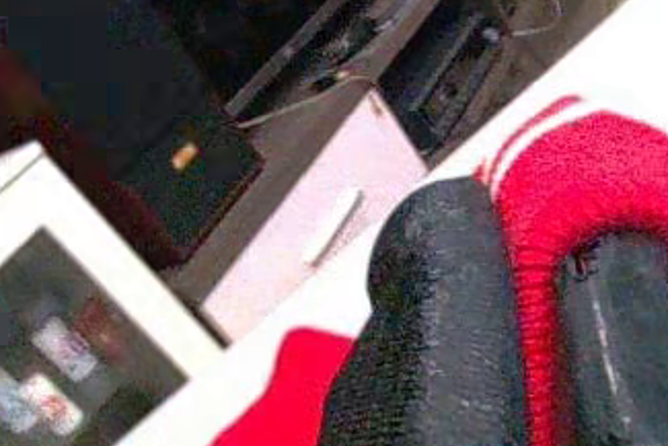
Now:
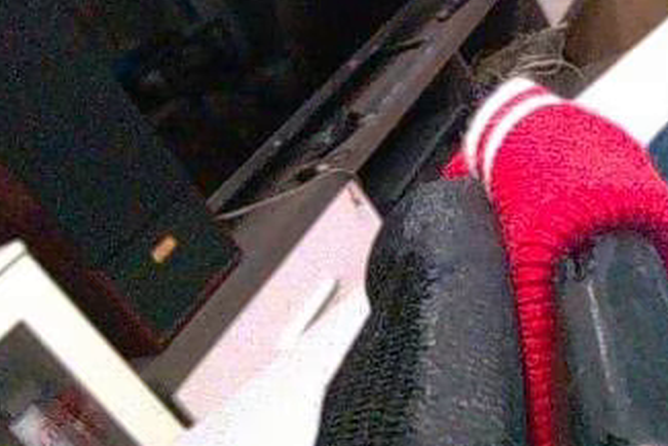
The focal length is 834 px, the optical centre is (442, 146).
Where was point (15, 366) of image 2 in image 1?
[35, 276]
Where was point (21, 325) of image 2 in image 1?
[42, 231]
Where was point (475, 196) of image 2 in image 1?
on the gripper
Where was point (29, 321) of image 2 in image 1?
[51, 227]
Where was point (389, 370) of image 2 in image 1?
on the gripper
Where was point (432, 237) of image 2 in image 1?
on the gripper
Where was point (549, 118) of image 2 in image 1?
moved
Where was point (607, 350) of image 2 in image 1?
on the gripper
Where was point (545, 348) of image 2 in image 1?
on the gripper
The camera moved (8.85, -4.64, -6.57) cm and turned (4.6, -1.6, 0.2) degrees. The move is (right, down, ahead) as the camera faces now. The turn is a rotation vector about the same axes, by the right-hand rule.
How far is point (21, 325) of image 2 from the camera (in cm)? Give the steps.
Same point in image 1: (42, 231)
Lens distortion: small
Corrected for the turn = (42, 231) rotated by (-4.6, 1.6, -0.2) degrees = (66, 299)
Parallax in x = 66 - 21 = 45 px
Pixels from centre = 66 - 442 = -376 px
Depth = (focal length * move right - pixels from centre * move ahead) / parallax = (834 * 8.85 - (-376) * (-6.57)) / 45 = (7380.9 - 2470.32) / 45 = 4910.58 / 45 = 109.1 cm
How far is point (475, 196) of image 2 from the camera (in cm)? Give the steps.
Same point in image 1: it moves with the camera, so can't triangulate
Depth by eye ≈ 8.2 cm
